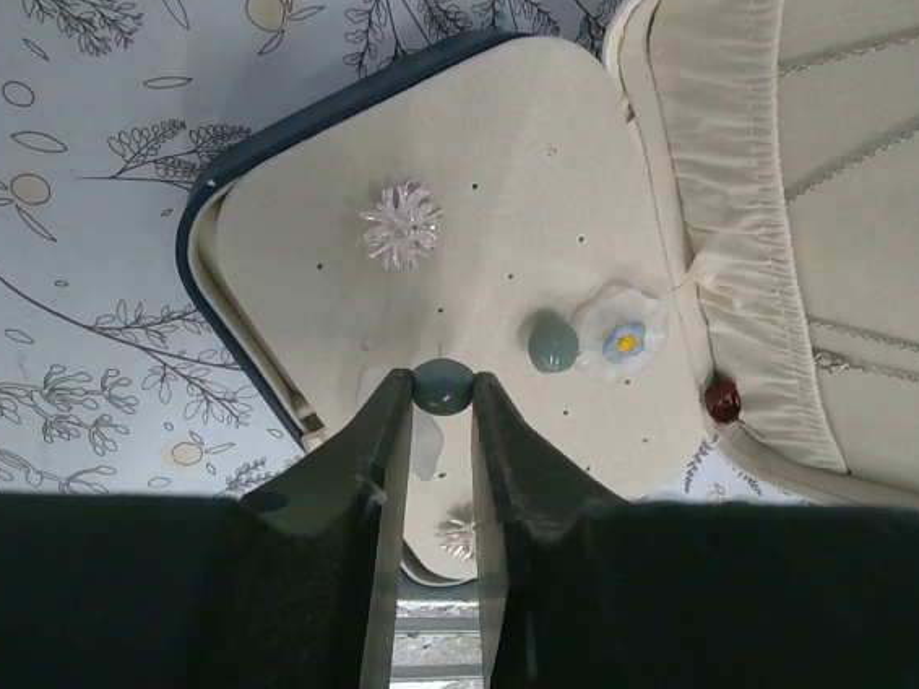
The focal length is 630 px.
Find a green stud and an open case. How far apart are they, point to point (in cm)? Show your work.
Green stud: at (444, 387), depth ~ 13.8 cm
Open case: at (479, 169), depth ~ 14.8 cm
Difference in the image plane ~ 5.0 cm
Depth difference = 14.8 - 13.8 = 1.0 cm
Distance = sqrt(difference in the image plane**2 + depth difference**2) = sqrt(5.0**2 + 1.0**2) = 5.1 cm
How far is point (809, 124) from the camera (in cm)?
13.4
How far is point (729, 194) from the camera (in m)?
0.154
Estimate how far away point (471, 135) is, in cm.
14.5
